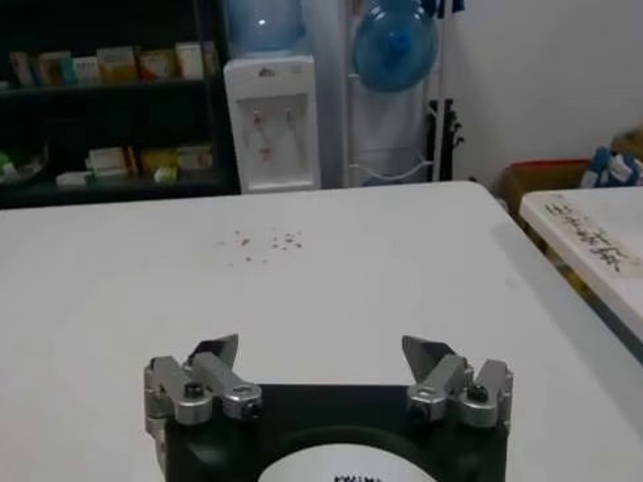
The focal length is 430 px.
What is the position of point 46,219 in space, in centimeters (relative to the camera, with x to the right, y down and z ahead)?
(-41.9, -3.3, 62.9)

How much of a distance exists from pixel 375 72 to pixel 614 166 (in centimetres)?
96.3

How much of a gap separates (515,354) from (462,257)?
146mm

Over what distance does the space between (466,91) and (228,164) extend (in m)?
1.025

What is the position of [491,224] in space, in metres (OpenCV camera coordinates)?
(0.206, -0.020, 0.529)

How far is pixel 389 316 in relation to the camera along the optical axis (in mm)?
393

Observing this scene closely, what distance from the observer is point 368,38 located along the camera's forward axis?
53.07 inches

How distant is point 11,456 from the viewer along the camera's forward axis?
0.284 metres

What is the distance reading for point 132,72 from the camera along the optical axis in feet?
5.286

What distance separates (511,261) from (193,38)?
5.346 feet

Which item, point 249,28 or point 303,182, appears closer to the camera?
point 249,28

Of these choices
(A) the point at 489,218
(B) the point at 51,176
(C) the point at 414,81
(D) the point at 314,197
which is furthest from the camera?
(B) the point at 51,176

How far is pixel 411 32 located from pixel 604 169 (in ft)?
3.112

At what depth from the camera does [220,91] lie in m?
1.635

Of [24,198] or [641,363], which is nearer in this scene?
[641,363]

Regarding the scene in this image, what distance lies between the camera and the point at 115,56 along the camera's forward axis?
1.589m

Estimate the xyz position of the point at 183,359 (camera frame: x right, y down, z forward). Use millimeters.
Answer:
(-117, 101, 358)

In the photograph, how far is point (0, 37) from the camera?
1639 mm

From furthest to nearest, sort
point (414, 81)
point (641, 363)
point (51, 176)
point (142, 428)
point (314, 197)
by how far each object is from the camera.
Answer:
point (51, 176), point (414, 81), point (314, 197), point (641, 363), point (142, 428)

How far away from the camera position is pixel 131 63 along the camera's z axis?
5.238ft

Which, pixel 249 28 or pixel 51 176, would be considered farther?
pixel 51 176

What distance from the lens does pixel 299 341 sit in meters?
0.371

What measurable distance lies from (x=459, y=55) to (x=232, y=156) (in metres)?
0.995
